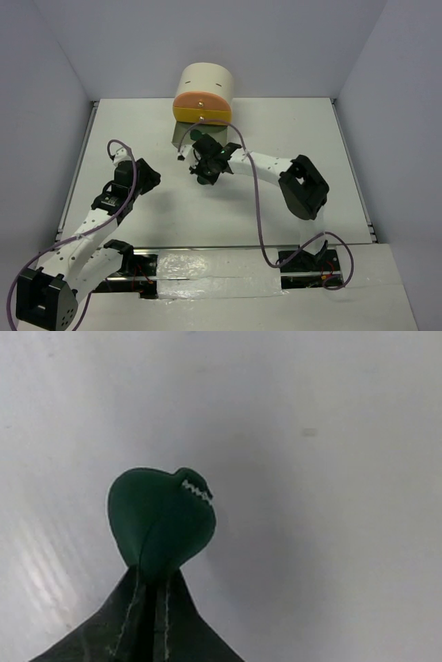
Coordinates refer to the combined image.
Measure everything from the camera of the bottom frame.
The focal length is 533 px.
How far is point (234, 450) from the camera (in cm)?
17.9
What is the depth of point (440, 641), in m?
0.206
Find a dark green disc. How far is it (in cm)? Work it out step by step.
Position in the image: (158, 521)
Edge pixels: (147, 468), (180, 567)
Span in the image = sqrt((180 - 147)**2 + (567 - 468)**2) = 104 px
True span ~ 2.6 cm
Distance from the camera = focal length * true span / span in the image = 533 * 2.6 / 104 = 13.3 cm
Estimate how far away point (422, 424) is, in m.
0.176
